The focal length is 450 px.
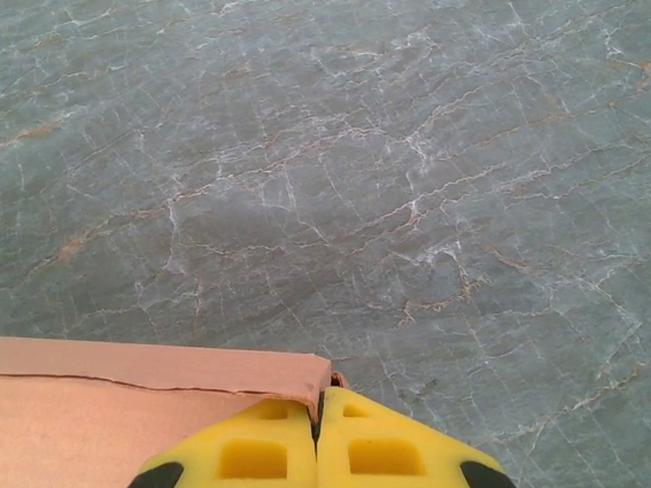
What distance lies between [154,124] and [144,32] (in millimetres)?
92

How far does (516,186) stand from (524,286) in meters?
0.06

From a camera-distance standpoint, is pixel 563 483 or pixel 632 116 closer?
pixel 563 483

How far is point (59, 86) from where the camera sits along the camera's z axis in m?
0.31

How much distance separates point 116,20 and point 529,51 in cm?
30.0

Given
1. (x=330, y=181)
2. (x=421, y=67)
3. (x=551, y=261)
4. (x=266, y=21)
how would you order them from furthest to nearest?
(x=266, y=21) > (x=421, y=67) > (x=330, y=181) > (x=551, y=261)

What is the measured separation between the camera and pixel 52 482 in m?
0.11

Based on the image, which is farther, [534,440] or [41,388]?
[534,440]

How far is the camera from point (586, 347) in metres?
0.21

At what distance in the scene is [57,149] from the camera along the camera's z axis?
0.947 feet

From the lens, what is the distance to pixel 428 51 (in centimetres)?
29.5

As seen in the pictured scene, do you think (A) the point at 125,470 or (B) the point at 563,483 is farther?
(B) the point at 563,483

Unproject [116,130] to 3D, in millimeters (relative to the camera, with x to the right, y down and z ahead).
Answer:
(-137, -75, 291)

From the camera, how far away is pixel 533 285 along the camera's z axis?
22.2cm

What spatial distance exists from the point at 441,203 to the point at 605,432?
12.9 centimetres

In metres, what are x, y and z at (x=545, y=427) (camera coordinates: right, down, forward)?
(0.096, 0.080, 0.194)

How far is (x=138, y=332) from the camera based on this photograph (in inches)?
9.06

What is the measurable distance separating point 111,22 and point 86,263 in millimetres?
204

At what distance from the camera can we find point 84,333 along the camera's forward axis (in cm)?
23.3

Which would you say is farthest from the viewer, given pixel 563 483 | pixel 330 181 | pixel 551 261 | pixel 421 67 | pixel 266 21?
pixel 266 21

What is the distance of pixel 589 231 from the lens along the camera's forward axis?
23.1cm

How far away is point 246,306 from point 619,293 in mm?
183

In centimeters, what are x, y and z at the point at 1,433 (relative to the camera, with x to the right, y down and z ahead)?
(-8.2, 4.8, 11.2)
